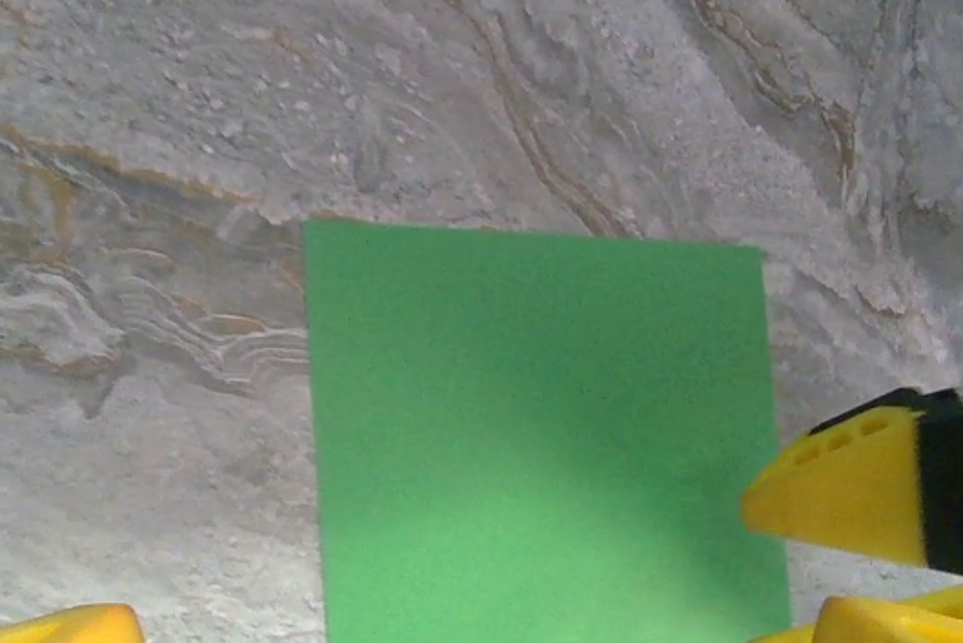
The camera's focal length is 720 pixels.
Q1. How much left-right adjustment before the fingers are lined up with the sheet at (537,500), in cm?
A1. right 2.2 centimeters

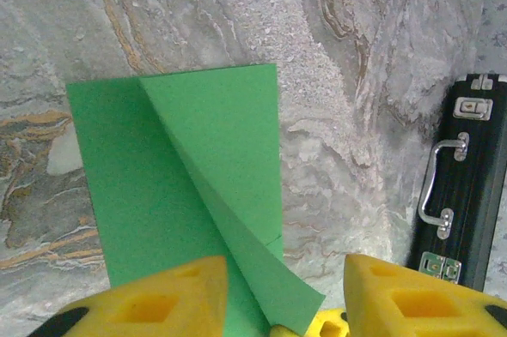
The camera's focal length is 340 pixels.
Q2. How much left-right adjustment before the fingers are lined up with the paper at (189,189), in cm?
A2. left 4.0 centimeters

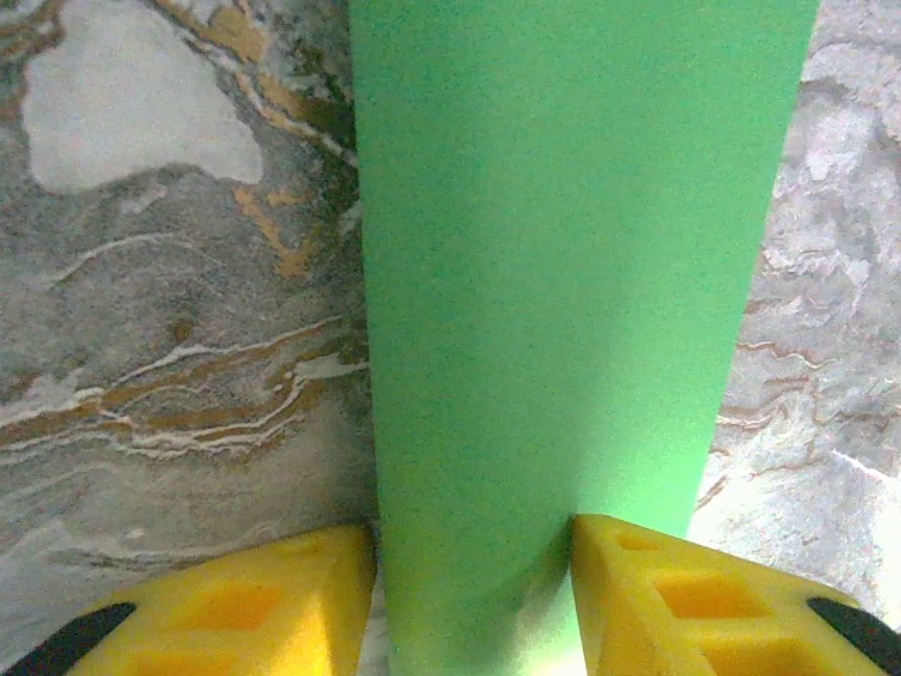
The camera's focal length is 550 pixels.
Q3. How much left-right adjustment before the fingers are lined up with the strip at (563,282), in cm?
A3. right 1.4 centimeters

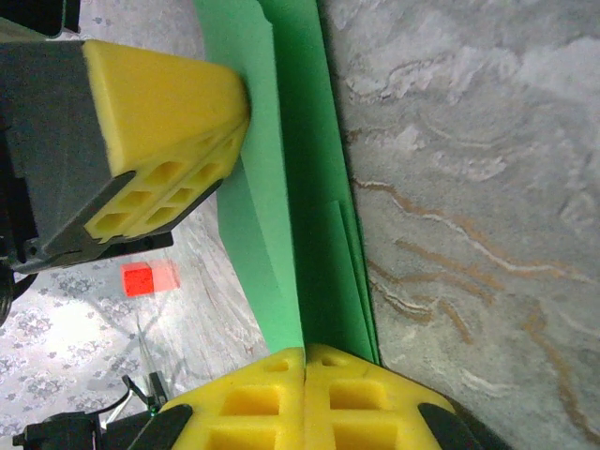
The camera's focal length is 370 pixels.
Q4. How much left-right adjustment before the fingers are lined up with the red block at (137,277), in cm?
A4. left 18.9 centimeters

